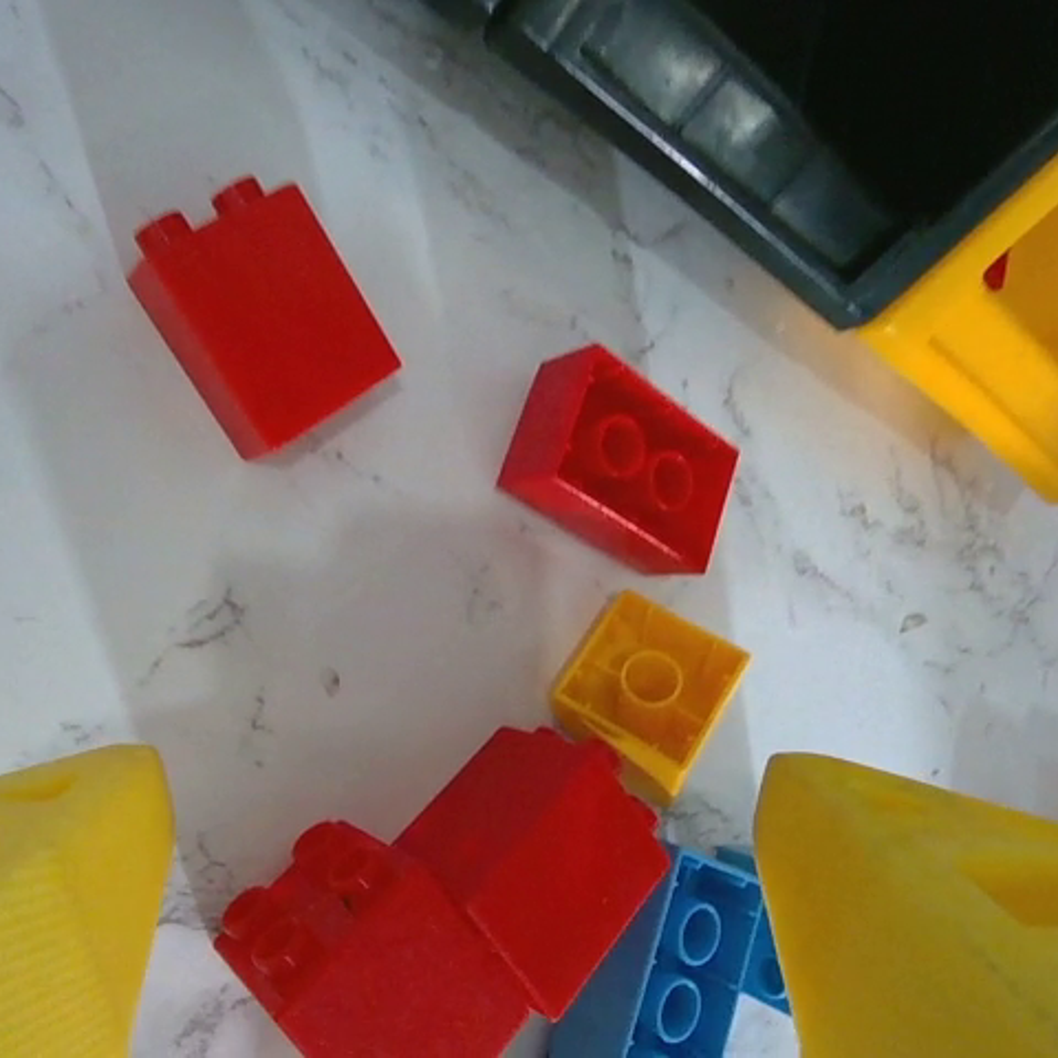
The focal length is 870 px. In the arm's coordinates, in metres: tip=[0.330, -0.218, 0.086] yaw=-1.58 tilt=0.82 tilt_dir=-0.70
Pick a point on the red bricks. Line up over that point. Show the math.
Red bricks: pixel (452, 918)
Spot straight below the gripper: (233, 714)
Gap right in the picture ≈ 0.027 m
Gap up in the picture ≈ -0.032 m
Picture right, in the arm's axes = (cos(yaw), sin(yaw)) = (cos(-1.58), sin(-1.58)) = (-0.009, -1.000)
Picture up, in the arm's axes = (-sin(yaw), cos(yaw)) = (1.000, -0.009)
Move = gap right × picture right + gap up × picture up = 0.027 × (-0.009, -1.000) + (-0.032) × (1.000, -0.009) = (-0.032, -0.027) m
Target = tip + move = (0.330, -0.218) + (-0.032, -0.027) = (0.298, -0.245) m
Distance to move = √((-0.032)² + (-0.027)²) = 0.042 m
Already lined up (within 0.02 m)? 0.042 ≥ 0.02, so no
